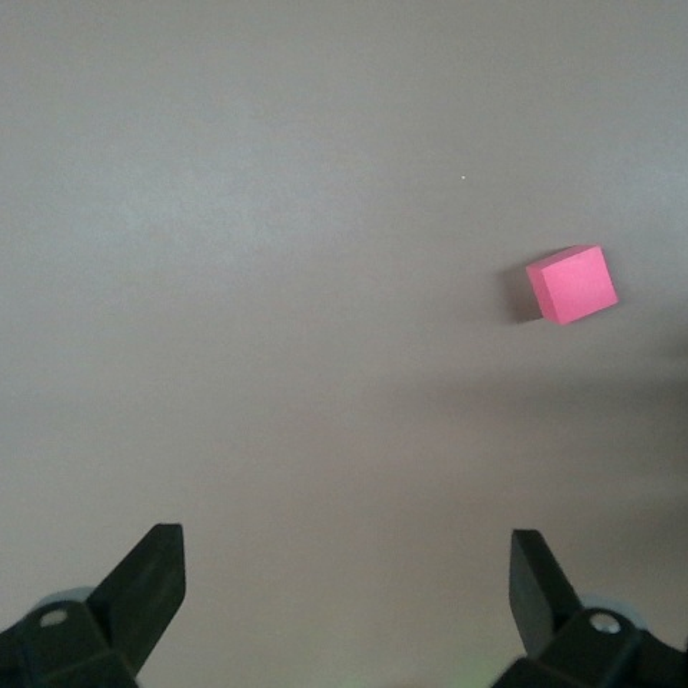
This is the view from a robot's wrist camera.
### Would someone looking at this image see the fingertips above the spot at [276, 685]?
yes

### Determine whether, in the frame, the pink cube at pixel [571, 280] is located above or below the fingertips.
above

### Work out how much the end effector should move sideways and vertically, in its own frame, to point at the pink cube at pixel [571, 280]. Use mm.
190 mm to the right and 97 mm up

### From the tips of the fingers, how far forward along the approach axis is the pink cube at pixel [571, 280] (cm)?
37.7 cm

